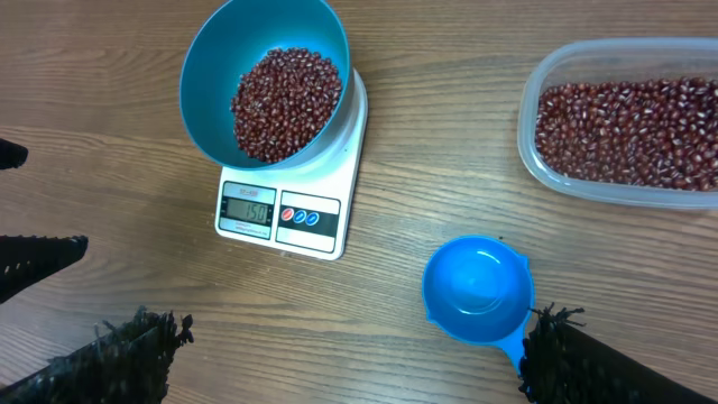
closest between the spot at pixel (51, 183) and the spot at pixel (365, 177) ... The spot at pixel (365, 177).
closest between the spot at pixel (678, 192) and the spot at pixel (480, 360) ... The spot at pixel (678, 192).
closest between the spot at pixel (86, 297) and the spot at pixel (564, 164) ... The spot at pixel (564, 164).
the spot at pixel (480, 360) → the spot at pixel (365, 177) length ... 207 mm.
